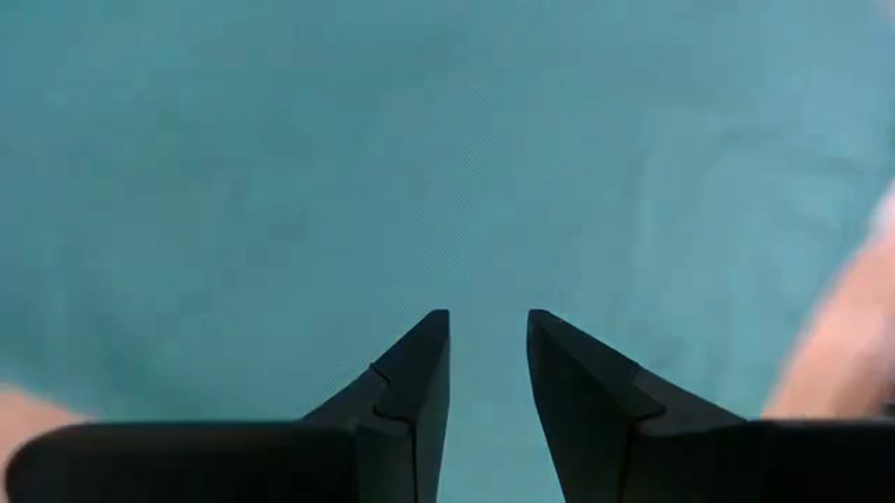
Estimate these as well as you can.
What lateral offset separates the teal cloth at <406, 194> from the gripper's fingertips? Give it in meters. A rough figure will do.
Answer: left: 0.03
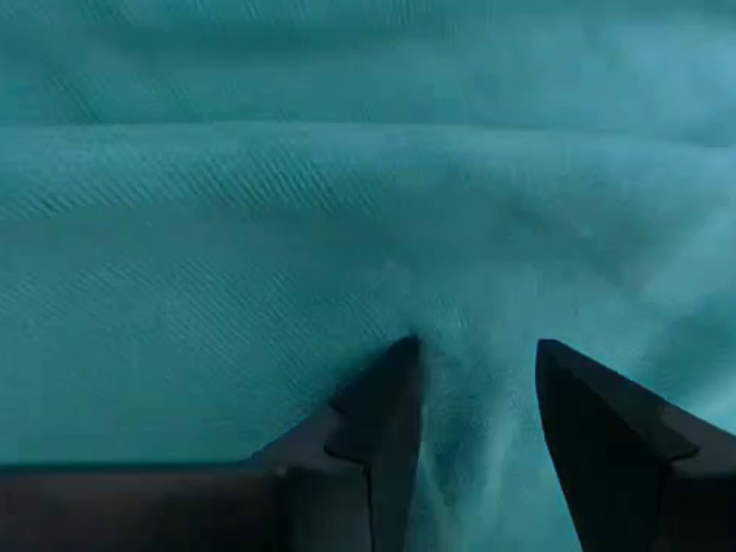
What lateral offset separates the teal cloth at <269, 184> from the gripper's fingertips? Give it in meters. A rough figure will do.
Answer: left: 0.04
